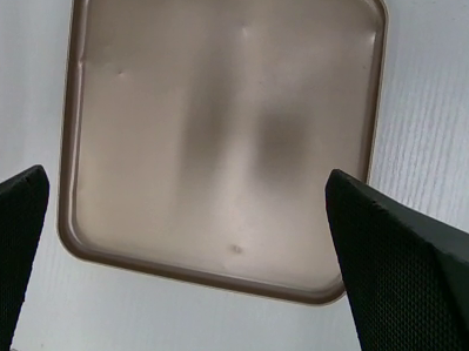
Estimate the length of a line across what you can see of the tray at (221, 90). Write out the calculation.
Actual size ≈ 18.9 cm
Opposite edges: (64, 115), (371, 146)
Apparent size = sqrt((371 - 64)^2 + (146 - 115)^2) = 309 px
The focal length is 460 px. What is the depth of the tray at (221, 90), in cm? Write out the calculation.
Distance from the camera = focal length * actual size / apparent size = 460 * 18.9 / 309 = 28.1 cm
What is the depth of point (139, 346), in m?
0.30
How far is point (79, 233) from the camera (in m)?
0.31
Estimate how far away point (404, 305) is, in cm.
9.4
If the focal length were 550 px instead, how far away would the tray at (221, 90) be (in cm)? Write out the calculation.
Distance from the camera = focal length * actual size / apparent size = 550 * 18.9 / 309 = 33.6 cm
